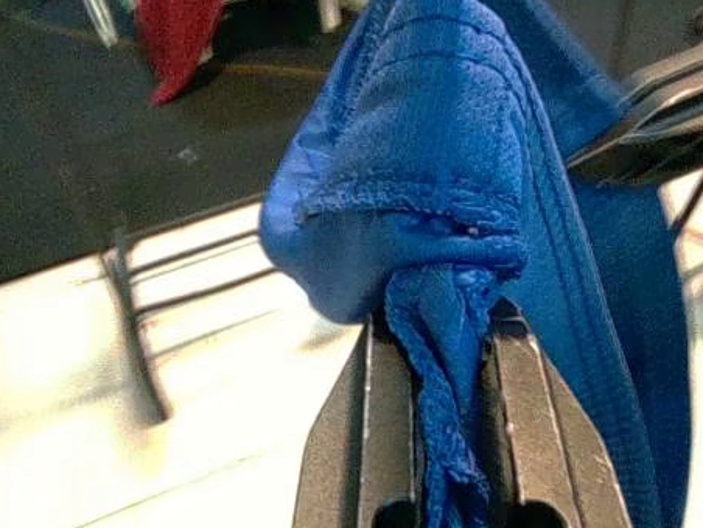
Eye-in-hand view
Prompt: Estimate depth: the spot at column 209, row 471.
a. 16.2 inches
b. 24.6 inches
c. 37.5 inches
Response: c

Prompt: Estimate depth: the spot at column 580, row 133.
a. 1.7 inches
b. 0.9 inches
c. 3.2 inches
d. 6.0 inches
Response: d

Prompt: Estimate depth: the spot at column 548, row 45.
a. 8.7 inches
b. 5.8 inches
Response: b

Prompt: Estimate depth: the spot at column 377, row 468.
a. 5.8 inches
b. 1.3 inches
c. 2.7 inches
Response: c

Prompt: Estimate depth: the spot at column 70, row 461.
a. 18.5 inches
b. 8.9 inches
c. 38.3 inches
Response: c

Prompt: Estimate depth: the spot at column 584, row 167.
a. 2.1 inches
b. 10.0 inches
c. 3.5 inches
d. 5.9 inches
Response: d

